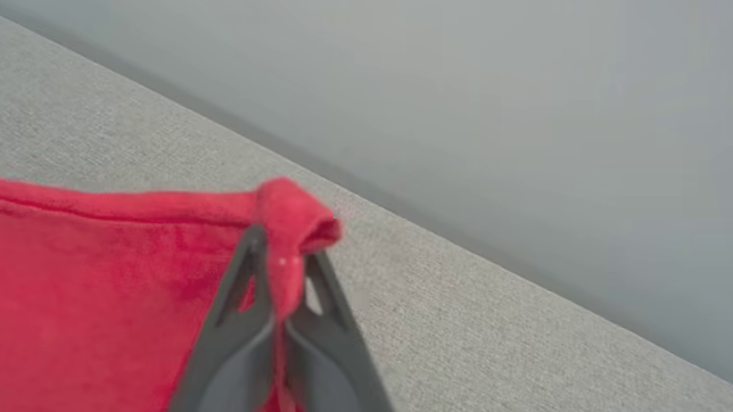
point x=274, y=156 observed depth: 0.369 metres
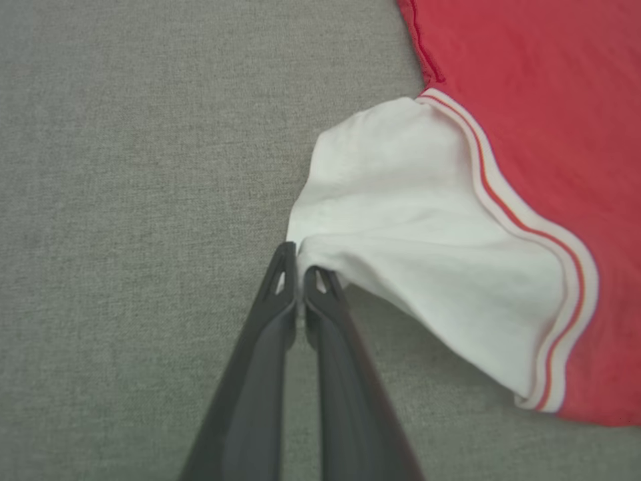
point x=401, y=363 observed depth: 0.128 metres
